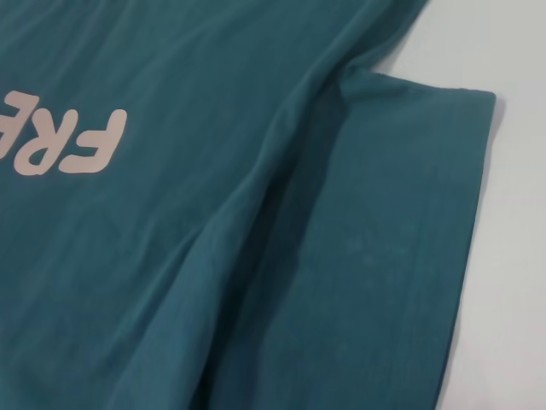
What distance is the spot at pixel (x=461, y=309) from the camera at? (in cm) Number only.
22.3

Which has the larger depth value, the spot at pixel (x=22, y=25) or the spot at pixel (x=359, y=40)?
spot at pixel (x=22, y=25)

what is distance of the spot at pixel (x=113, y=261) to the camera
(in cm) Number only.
27.5

